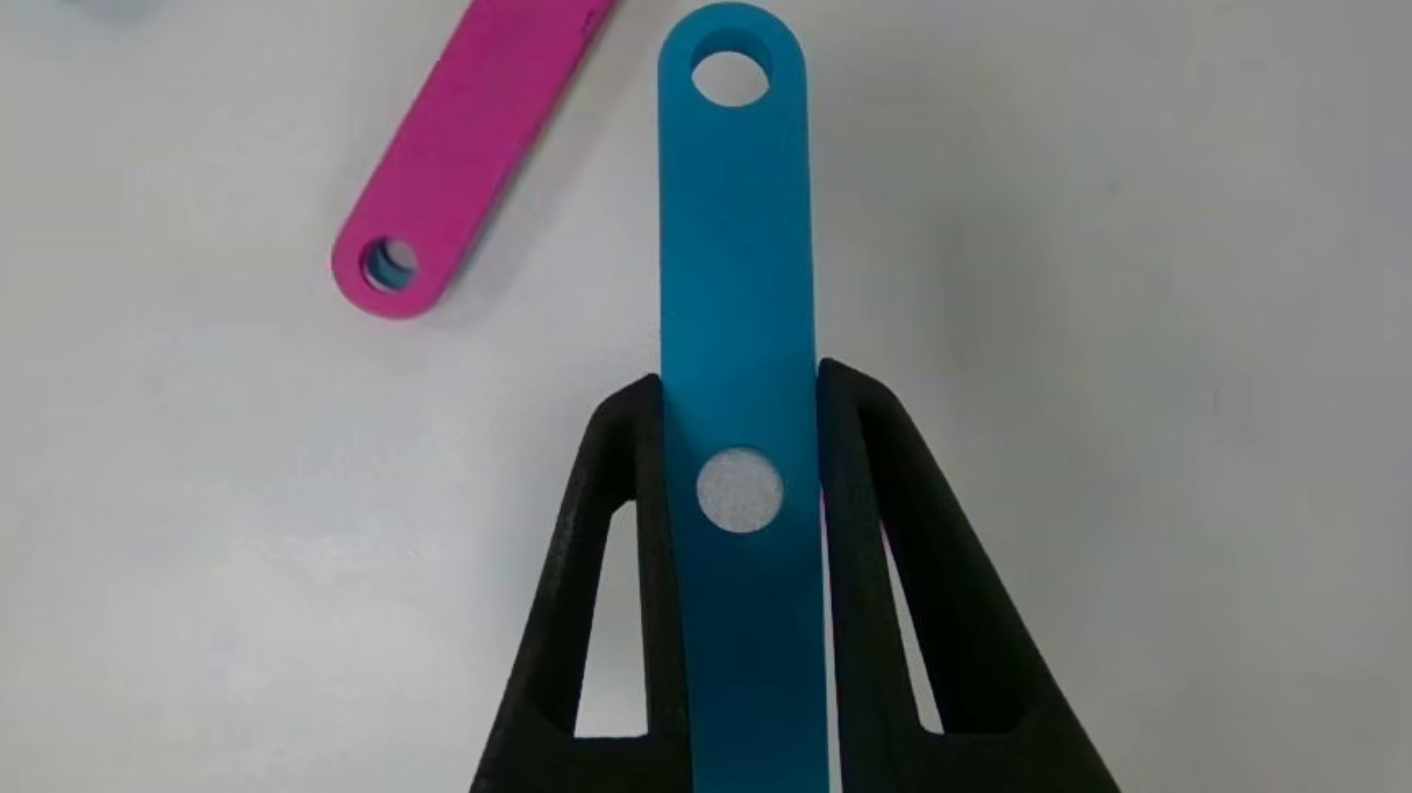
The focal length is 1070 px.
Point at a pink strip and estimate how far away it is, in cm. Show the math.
Location: (537, 0)
Edge pixels: (453, 35), (559, 97)
Span in pixels = √((559 − 453)² + (97 − 35)²) = 123 px
Physical span ≈ 2.0 cm
Distance from the camera = focal length × physical span / span in pixels = 1070 × 2.0 / 123 = 17.4 cm
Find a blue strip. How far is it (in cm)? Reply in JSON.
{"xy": [733, 151], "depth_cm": 12.9}
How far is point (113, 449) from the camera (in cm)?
19.1
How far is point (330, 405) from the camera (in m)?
0.19
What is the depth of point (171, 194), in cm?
18.9
